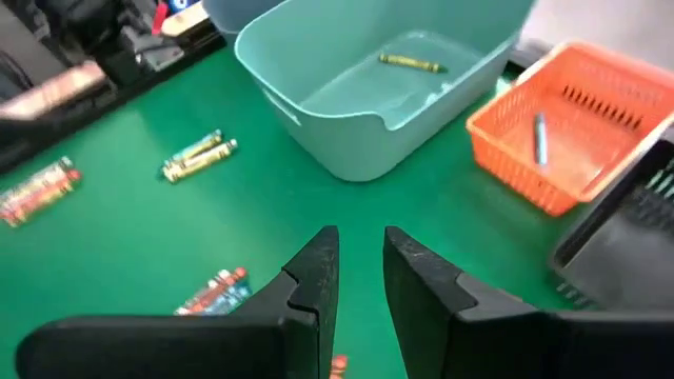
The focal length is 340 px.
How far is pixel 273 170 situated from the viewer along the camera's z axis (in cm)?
39.0

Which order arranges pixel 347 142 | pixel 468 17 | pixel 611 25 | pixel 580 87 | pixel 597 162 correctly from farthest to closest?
pixel 611 25 > pixel 468 17 > pixel 580 87 > pixel 597 162 > pixel 347 142

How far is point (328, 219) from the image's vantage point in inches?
13.43

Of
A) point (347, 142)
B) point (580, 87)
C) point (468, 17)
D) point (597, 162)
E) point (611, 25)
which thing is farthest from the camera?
point (611, 25)

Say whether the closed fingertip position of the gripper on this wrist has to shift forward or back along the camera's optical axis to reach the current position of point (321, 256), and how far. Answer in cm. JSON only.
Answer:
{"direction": "back", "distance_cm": 2.7}

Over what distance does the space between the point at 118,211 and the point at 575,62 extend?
0.52 m

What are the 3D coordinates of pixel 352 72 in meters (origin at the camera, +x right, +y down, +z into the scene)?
(0.022, -0.149, 0.449)

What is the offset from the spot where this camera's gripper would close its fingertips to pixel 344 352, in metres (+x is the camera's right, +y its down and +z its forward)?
(-0.003, 0.114, 0.162)

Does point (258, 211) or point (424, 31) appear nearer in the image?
point (258, 211)

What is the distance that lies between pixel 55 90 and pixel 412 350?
0.70 m

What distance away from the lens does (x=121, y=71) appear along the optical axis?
1.616 ft

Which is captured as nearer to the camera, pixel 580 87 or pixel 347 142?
pixel 347 142

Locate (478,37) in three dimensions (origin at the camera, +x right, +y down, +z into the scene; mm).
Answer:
(171, -177, 406)

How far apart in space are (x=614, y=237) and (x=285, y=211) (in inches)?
11.51

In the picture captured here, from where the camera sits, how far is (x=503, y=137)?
0.35m

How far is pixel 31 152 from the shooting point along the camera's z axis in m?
0.48

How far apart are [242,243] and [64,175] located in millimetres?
289

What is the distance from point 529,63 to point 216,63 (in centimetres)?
43.3

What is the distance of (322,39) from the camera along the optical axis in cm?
40.0

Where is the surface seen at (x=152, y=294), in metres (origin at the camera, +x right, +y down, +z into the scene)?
(-0.178, 0.106, 0.331)

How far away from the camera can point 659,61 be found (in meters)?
0.40

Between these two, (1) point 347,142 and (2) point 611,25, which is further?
(2) point 611,25

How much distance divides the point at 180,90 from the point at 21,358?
542 mm

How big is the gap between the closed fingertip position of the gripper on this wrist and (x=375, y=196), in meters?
0.24

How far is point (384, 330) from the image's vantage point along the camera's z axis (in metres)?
0.28

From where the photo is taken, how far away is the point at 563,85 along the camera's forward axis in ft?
1.17

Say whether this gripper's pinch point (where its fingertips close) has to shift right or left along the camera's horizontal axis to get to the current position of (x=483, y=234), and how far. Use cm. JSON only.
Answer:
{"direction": "right", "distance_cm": 12.2}
